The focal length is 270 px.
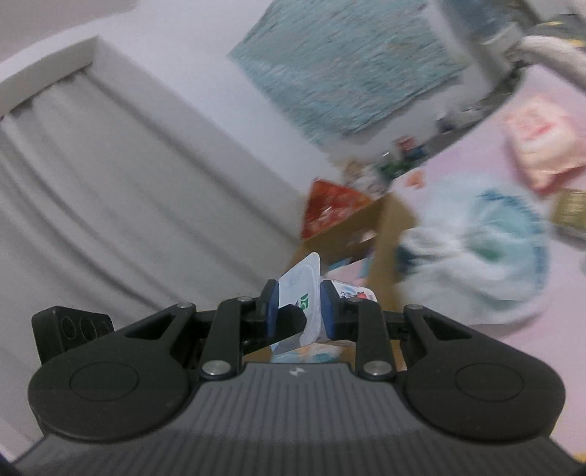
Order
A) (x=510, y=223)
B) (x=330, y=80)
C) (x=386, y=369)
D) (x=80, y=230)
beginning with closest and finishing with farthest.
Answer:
1. (x=386, y=369)
2. (x=510, y=223)
3. (x=80, y=230)
4. (x=330, y=80)

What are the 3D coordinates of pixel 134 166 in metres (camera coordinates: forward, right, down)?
(1.506, -1.058, -0.374)

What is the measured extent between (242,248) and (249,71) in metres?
1.345

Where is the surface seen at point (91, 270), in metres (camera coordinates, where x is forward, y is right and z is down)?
(1.178, -1.155, 0.259)

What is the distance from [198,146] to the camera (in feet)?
5.653

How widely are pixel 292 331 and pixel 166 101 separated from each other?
187.6 cm

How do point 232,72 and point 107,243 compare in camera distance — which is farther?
point 232,72

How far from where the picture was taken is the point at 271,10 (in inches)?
57.17

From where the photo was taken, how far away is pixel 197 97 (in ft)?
5.187

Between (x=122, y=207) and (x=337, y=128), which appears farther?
(x=337, y=128)

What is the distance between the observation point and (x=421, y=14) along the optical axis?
115.8 cm

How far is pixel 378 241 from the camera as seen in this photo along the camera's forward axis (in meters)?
0.385

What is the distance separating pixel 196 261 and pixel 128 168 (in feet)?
2.490

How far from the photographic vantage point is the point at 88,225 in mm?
1226

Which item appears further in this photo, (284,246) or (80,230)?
(284,246)

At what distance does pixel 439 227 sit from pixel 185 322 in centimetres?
31.5

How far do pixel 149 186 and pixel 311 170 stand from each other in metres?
1.119

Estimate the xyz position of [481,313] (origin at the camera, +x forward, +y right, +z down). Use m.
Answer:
(0.226, 0.193, 0.094)

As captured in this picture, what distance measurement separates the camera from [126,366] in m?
0.050

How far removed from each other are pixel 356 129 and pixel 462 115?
0.780 m

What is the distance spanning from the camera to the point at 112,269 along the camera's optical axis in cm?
125.3

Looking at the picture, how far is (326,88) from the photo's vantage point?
5.724 feet

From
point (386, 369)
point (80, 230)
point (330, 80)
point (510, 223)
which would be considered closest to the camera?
point (386, 369)
